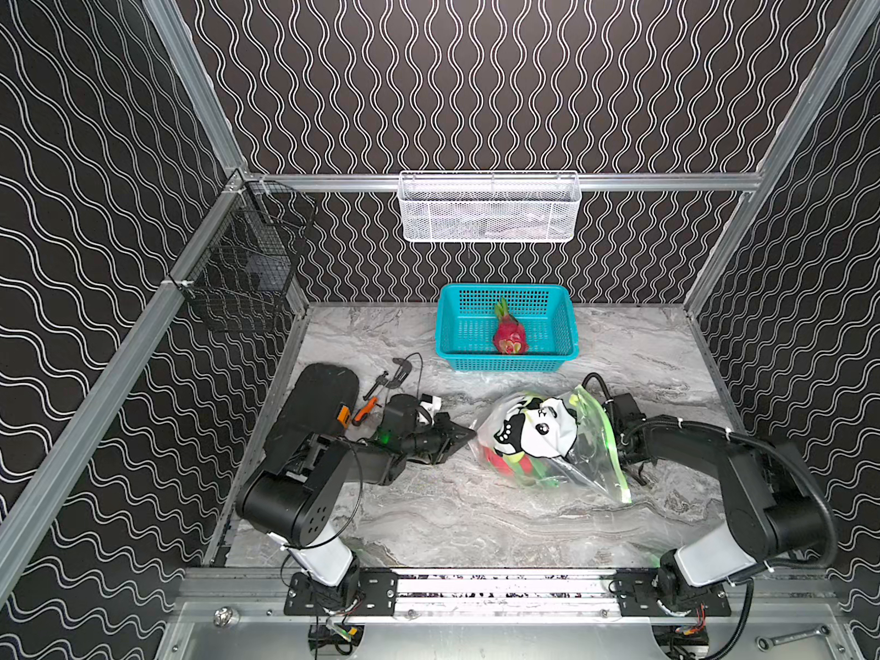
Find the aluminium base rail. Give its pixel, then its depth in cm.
(383, 594), 75.7 cm
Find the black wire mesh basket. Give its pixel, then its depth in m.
(242, 265), 0.967 m
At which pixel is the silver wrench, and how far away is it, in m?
(763, 643), 0.710 m
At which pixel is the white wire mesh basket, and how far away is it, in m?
(488, 208), 1.053 m
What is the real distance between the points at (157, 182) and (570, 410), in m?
0.862
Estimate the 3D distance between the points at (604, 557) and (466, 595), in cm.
27.6
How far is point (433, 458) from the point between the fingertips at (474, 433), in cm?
10.8
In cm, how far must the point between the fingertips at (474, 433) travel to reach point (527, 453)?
15.7
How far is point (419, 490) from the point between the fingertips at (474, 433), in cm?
16.9
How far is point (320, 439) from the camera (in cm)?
54.7
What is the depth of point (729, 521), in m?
0.502
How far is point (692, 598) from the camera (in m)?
0.693
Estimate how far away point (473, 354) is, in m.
1.120
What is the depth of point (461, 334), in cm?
116.8
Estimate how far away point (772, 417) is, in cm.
92.9
